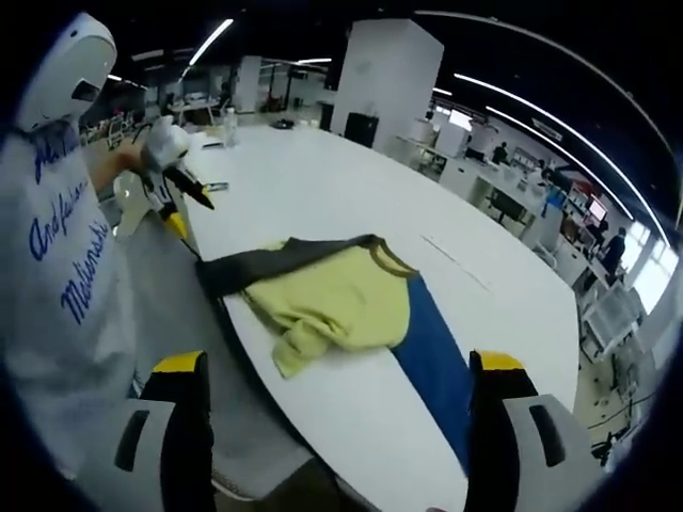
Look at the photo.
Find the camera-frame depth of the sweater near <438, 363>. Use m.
0.34 meters
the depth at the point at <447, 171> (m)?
2.16 meters
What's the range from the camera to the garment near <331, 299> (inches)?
16 inches
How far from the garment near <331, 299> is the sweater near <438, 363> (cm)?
23 centimeters
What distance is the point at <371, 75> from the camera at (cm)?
231 centimeters
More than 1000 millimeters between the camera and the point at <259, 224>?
no
